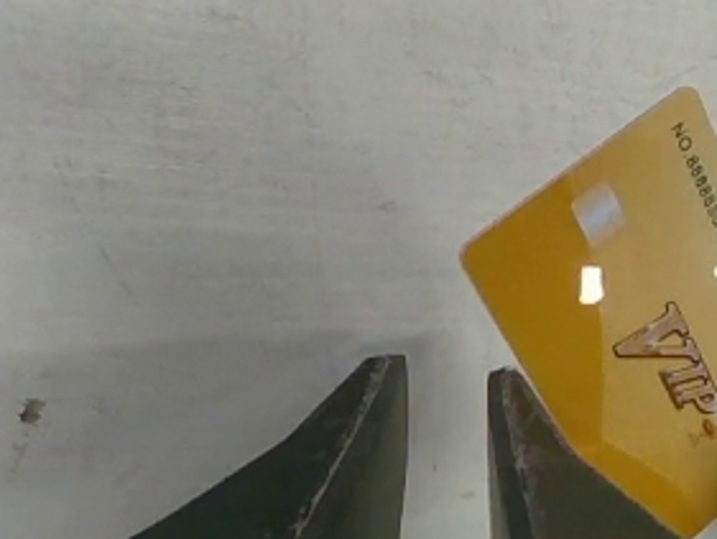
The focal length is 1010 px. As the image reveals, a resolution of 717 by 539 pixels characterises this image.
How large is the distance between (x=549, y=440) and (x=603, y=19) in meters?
0.087

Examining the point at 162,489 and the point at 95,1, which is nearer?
the point at 95,1

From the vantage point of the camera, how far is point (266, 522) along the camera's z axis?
0.288 feet

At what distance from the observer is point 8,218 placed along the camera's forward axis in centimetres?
14.6

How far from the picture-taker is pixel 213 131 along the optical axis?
0.151 m

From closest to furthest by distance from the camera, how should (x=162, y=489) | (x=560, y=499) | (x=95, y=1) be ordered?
(x=560, y=499) → (x=95, y=1) → (x=162, y=489)

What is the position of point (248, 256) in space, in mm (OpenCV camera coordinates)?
(-16, -2, 158)

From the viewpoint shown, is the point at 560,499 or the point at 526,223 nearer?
the point at 560,499

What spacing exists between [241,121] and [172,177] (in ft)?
0.043

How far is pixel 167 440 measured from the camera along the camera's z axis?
16.1 centimetres

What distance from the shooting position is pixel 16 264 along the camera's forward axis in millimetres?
148

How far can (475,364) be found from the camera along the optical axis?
176mm

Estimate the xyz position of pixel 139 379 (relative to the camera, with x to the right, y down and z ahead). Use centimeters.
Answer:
(-3.3, 1.7, 15.7)

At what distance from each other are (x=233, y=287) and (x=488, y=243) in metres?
0.044

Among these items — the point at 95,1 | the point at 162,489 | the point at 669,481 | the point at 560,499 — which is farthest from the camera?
the point at 669,481

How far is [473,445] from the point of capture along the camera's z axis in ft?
0.589

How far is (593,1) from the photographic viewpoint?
165 mm

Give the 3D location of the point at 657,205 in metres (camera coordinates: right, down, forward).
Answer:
(0.055, -0.012, 0.180)

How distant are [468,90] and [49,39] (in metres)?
0.063

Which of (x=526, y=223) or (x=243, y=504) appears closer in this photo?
(x=243, y=504)

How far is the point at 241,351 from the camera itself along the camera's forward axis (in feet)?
0.529

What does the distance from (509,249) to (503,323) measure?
0.53 inches
